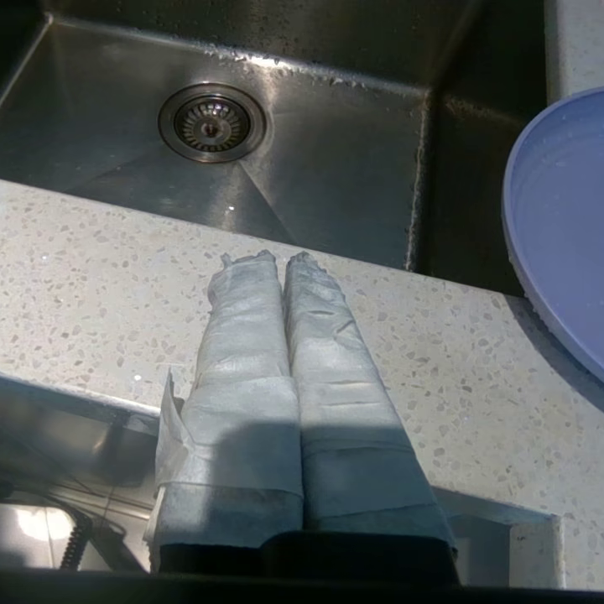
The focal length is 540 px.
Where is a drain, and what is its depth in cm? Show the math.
Position in the image: (210, 114)
Opposite edges: (158, 123), (264, 123)
Span in pixels = 264 - 158 = 106 px
Physical span ≈ 12.3 cm
Depth = focal length * physical span / span in pixels = 540 * 12.3 / 106 = 62.7 cm
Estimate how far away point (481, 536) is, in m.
0.24
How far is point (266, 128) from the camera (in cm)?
63.0
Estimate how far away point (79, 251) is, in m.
0.27
